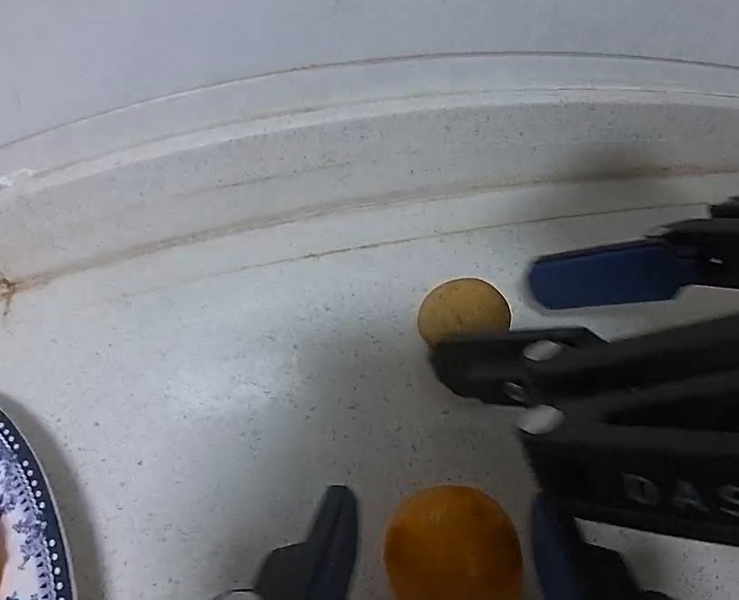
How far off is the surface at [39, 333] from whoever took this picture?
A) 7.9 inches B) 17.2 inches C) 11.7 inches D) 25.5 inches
A
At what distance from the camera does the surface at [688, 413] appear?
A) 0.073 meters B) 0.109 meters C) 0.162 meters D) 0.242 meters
A
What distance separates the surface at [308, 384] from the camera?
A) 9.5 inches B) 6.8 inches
B
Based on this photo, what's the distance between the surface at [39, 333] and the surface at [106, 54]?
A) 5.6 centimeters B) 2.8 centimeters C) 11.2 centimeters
C
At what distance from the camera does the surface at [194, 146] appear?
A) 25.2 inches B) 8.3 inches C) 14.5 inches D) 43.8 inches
B
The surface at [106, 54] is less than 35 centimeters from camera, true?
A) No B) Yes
B
